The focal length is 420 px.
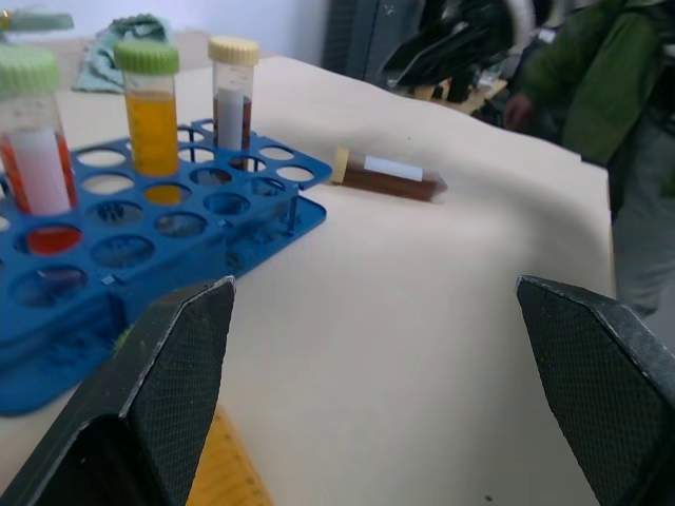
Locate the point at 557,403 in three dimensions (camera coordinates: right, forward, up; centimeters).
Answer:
(4.5, 8.3, -3.0)

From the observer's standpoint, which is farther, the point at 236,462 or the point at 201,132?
the point at 201,132

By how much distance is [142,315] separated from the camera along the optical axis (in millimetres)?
73

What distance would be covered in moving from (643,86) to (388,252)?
0.829 m

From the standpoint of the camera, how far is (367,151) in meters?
0.463

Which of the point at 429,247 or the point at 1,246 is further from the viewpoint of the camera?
the point at 429,247

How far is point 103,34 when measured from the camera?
21.56 inches

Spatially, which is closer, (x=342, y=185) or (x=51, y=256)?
(x=51, y=256)

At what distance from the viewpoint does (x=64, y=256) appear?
190 mm

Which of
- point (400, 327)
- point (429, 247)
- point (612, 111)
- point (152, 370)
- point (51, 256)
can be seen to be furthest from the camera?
point (612, 111)

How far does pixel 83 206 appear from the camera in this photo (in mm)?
223

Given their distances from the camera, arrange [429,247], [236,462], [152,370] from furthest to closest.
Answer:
[429,247]
[236,462]
[152,370]

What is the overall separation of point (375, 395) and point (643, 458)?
15.0 centimetres

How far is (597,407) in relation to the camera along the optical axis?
7.1cm

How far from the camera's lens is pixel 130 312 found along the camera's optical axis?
198 millimetres

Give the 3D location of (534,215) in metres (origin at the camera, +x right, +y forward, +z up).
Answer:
(0.196, 0.409, 0.041)

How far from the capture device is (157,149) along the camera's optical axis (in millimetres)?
253

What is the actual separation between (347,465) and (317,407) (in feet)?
0.097

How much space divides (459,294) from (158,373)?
0.244 metres

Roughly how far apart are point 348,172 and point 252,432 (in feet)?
0.848

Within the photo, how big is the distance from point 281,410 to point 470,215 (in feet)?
0.878

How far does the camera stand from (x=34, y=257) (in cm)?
18.7

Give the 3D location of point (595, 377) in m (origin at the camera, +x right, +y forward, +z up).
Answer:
(0.045, 0.071, -0.021)
